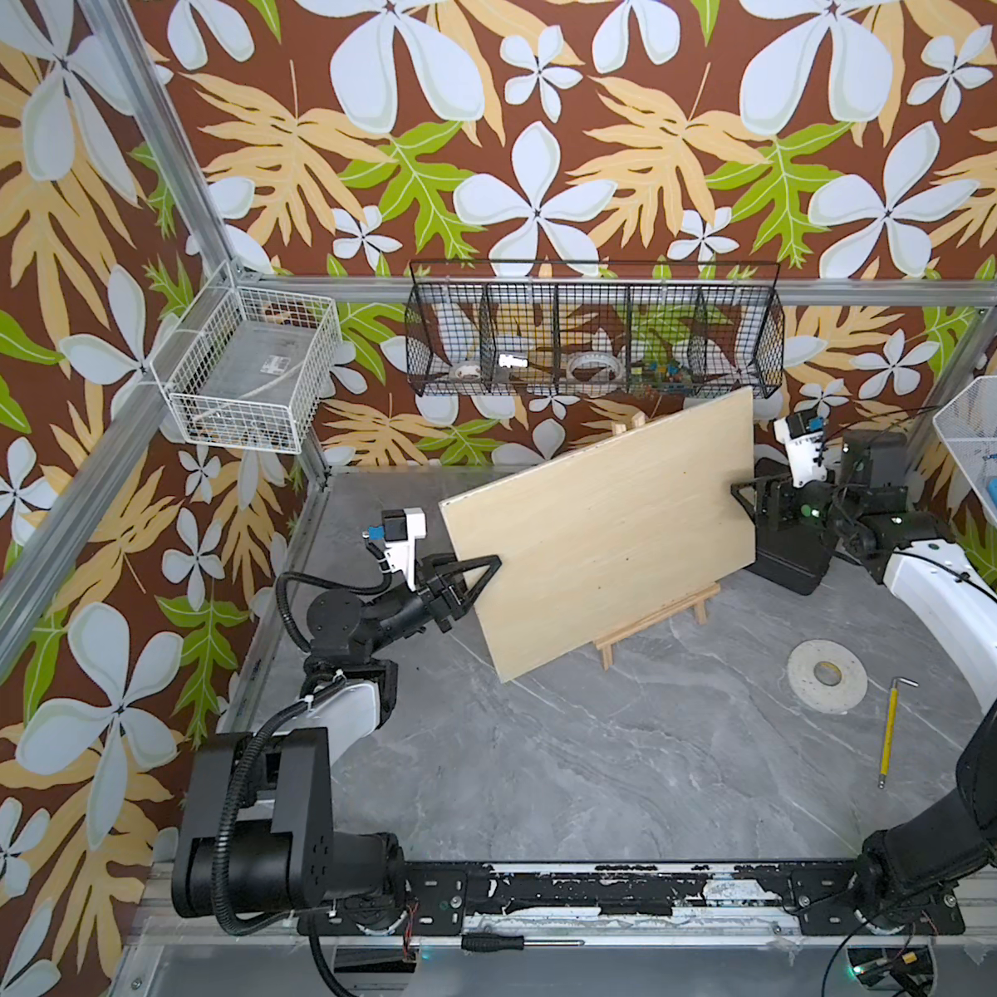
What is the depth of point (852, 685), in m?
0.937
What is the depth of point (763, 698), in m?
0.935
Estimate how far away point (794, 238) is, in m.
0.906
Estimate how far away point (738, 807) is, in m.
0.833
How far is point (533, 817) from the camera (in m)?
0.825
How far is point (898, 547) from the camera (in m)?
0.598
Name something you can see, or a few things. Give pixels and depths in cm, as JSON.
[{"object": "white tape roll in basket", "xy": [591, 365], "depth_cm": 100.0}, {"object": "black wire basket", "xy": [560, 326], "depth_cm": 98.6}]
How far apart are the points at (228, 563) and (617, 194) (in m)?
0.807
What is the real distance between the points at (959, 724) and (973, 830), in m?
0.453
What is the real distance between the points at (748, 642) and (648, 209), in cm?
67.7
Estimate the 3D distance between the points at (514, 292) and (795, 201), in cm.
42.4
